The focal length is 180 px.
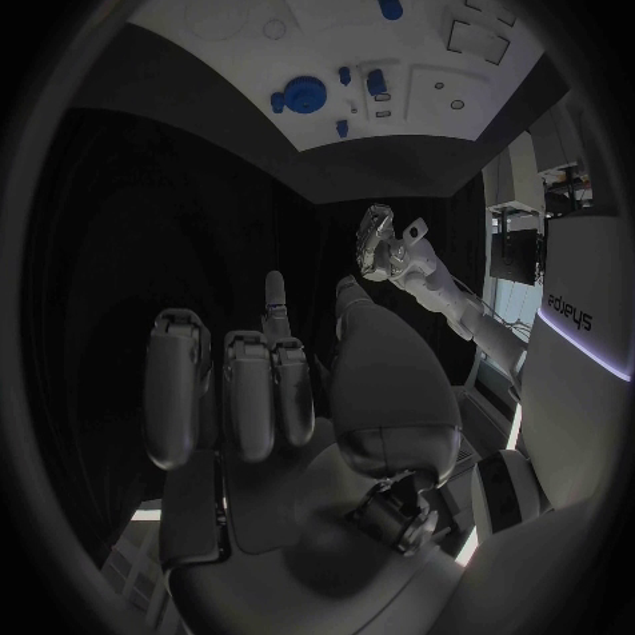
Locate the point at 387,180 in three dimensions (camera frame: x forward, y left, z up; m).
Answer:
(0.512, -0.239, 0.370)

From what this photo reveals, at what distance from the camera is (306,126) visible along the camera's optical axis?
0.849 ft

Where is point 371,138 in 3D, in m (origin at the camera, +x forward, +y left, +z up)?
(0.295, -0.116, 0.303)

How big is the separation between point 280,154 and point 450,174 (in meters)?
0.482

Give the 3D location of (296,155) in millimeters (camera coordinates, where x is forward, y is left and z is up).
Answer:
(366, 49, 317)

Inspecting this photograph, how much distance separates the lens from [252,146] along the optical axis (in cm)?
30.2

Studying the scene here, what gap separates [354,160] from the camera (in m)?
0.401

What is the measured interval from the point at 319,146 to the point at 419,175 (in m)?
0.330

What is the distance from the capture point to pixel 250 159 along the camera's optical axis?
1.152 ft

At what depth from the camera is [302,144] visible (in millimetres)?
320

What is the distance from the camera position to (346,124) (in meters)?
0.247

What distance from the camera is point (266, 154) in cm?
34.2

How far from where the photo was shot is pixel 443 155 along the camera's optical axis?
0.982 ft

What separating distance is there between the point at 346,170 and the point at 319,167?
0.266 ft

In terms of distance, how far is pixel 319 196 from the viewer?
2.285 ft

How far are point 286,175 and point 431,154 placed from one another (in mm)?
406
